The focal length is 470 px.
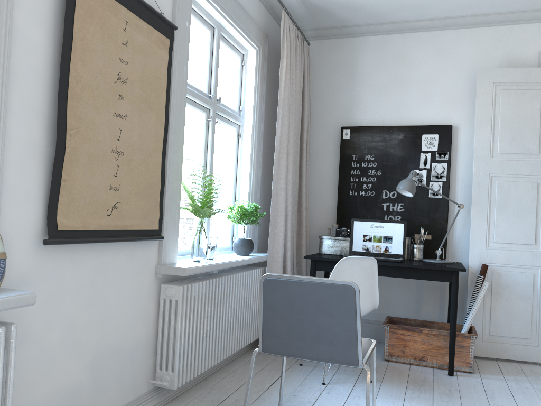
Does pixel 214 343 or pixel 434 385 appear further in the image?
pixel 434 385

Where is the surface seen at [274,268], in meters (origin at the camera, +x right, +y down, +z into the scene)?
(0.04, 0.44, 3.65)

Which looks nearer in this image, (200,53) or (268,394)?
(268,394)

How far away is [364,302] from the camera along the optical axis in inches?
119

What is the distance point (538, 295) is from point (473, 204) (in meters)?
0.86

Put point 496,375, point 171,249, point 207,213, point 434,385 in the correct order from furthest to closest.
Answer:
1. point 496,375
2. point 434,385
3. point 207,213
4. point 171,249

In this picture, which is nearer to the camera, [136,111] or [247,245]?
[136,111]

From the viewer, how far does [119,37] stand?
2.05 metres

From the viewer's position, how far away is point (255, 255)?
3.49 meters

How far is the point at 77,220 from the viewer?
74.1 inches

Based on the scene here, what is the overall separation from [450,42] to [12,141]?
366 centimetres

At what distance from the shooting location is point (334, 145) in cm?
435

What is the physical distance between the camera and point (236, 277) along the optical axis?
3.15 metres

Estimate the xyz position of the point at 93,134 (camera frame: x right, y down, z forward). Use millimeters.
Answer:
(-728, -319, 1924)

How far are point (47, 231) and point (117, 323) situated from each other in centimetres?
65

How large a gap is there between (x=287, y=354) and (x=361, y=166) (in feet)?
8.27

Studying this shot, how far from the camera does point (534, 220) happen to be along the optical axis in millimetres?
3697

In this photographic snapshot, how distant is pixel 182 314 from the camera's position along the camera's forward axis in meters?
2.50

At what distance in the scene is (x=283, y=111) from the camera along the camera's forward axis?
368cm

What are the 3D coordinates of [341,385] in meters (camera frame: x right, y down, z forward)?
(0.45, 1.10, 2.96)

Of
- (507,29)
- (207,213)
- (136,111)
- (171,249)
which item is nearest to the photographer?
(136,111)

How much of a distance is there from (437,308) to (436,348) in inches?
25.0

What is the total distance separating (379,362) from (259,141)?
6.36 feet
